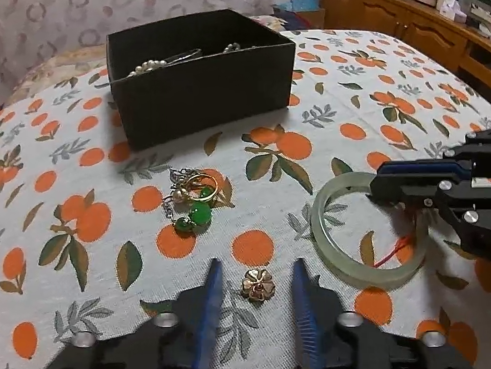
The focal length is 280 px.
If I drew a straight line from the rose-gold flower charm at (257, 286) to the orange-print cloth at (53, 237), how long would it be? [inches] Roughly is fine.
5
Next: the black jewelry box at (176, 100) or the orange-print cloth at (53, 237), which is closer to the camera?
orange-print cloth
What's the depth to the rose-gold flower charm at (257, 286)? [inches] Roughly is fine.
5
